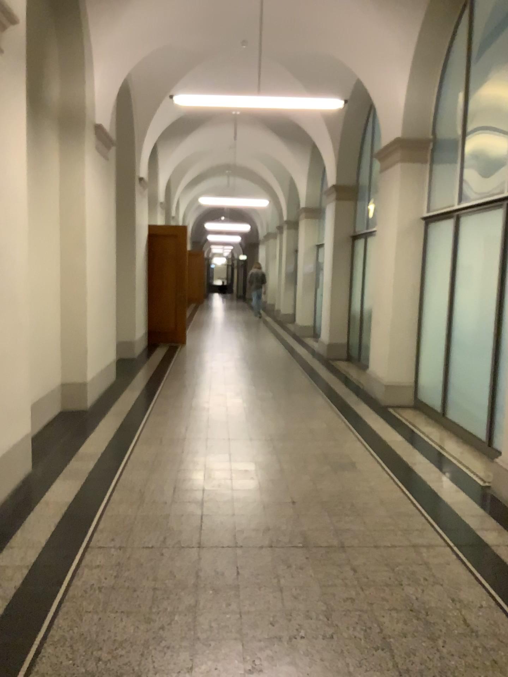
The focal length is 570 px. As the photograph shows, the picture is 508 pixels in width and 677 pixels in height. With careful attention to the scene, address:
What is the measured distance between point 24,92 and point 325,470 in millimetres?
3384

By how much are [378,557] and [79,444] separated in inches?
107

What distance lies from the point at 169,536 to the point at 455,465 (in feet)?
8.11

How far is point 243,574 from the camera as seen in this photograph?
2.85 m

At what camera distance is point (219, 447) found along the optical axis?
4.82 meters

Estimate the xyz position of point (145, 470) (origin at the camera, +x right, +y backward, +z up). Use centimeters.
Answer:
(-81, -422, -100)

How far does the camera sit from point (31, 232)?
4887mm

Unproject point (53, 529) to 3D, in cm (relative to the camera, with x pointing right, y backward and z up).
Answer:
(-116, -327, -111)

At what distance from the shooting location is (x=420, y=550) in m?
3.15

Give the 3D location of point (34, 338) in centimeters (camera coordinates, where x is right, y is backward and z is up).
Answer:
(-173, -446, -2)

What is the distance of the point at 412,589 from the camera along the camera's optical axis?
2.76m

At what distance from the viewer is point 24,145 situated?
147 inches

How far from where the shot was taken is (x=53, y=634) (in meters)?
2.34

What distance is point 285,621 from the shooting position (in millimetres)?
2494

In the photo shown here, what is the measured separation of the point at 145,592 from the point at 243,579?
476 mm

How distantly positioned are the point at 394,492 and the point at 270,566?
1.37 meters

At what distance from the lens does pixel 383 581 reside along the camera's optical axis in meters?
2.82
